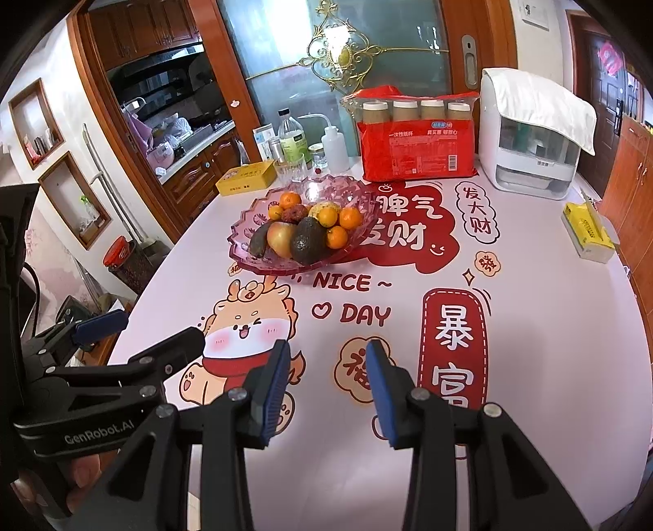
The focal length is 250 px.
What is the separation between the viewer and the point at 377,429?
25.2cm

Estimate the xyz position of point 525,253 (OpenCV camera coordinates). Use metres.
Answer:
(0.362, -0.051, 0.349)

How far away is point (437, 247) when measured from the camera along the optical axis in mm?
403

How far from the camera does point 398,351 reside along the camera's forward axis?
30.9 centimetres

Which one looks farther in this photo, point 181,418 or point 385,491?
point 385,491

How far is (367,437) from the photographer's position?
0.249 metres

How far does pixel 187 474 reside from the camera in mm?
53

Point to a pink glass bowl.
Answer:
(245, 255)

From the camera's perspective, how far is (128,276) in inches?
44.57

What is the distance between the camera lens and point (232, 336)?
378 mm

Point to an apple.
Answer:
(280, 239)

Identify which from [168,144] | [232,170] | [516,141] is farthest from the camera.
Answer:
[168,144]

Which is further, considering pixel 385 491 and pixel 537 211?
pixel 537 211

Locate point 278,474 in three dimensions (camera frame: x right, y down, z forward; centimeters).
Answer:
(-6.1, 23.7, 23.5)

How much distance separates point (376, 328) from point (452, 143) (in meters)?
0.455

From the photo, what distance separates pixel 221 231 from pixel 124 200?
1182mm

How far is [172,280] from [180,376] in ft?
0.845

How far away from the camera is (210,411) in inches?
2.65

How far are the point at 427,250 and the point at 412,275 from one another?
2.43 inches

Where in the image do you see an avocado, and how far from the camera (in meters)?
(306,241), 0.382 meters
